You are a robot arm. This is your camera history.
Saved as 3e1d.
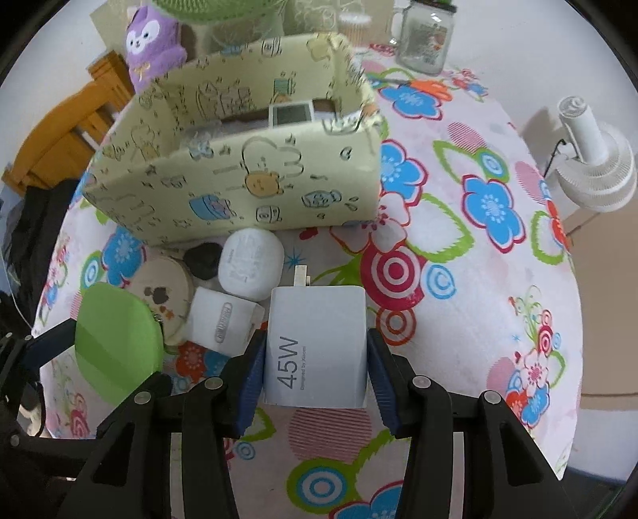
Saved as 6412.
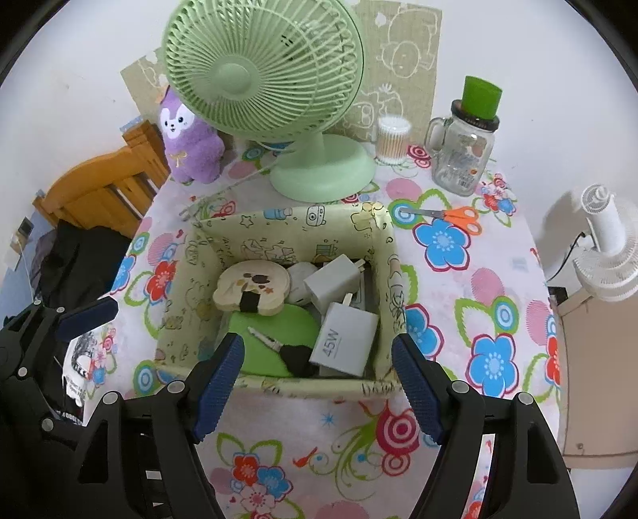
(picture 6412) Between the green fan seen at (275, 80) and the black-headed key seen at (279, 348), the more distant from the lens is the black-headed key.
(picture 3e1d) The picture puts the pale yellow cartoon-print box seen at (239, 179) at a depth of 12 centimeters.
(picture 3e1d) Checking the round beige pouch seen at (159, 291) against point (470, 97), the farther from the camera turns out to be point (470, 97).
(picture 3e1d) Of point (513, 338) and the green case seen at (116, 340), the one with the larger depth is point (513, 338).
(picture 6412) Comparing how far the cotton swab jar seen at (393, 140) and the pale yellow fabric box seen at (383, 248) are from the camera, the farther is the cotton swab jar.
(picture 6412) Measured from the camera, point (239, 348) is 11 centimeters away.
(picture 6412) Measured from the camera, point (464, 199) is 33 centimeters away.
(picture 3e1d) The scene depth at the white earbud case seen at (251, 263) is 16 centimeters.
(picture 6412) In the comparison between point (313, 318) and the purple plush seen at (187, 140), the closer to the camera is point (313, 318).
